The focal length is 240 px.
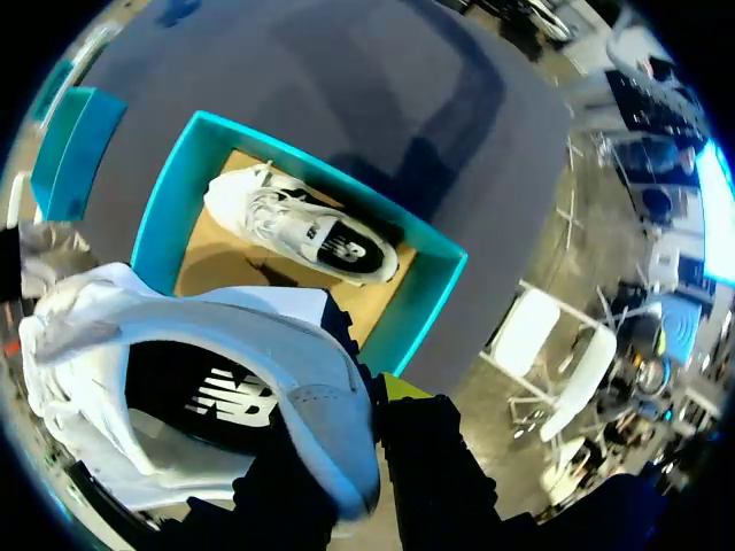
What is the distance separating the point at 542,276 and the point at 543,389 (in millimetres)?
1092

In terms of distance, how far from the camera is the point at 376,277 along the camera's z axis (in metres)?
0.271

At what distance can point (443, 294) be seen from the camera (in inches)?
10.42

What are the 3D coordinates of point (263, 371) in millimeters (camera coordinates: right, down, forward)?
(-34, 30, 71)

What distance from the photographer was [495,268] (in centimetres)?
42.4

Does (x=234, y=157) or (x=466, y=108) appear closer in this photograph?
(x=234, y=157)

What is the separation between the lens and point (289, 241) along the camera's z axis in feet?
0.845

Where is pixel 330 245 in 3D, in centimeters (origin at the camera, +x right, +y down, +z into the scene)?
(-4.8, -4.9, 32.8)

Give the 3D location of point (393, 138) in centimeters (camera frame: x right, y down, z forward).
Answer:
(4.6, -23.8, 35.3)

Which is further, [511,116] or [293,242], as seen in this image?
[511,116]

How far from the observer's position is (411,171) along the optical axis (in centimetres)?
36.8

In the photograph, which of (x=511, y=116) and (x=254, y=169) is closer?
(x=254, y=169)

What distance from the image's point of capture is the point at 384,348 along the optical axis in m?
0.333

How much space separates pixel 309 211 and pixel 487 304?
1.223 ft

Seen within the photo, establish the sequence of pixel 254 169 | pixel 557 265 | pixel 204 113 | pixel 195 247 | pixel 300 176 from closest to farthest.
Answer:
pixel 204 113, pixel 254 169, pixel 300 176, pixel 195 247, pixel 557 265

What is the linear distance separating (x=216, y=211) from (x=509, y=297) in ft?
1.791

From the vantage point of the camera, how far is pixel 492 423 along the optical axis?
156.6 centimetres

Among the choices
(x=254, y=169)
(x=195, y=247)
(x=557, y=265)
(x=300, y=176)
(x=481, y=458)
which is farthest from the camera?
(x=481, y=458)

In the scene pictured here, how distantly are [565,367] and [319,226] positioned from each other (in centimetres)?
253.4

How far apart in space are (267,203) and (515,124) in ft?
1.714

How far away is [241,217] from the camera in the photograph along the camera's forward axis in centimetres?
27.1

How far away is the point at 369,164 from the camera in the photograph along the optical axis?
357 mm

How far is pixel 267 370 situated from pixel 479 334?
46.7 cm
